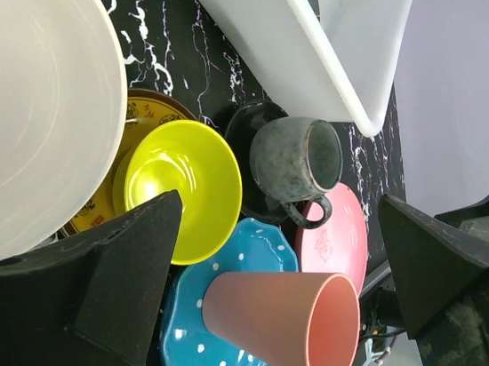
Q: I'm trying to figure out which is farther from the gripper's fingertips, the yellow bowl at (182, 156) or the black saucer at (260, 206). Which is it?
A: the black saucer
Q: Quick question: the plate at (64, 77) or the grey mug at (295, 155), which is farther from the gripper's fingertips?
A: the grey mug
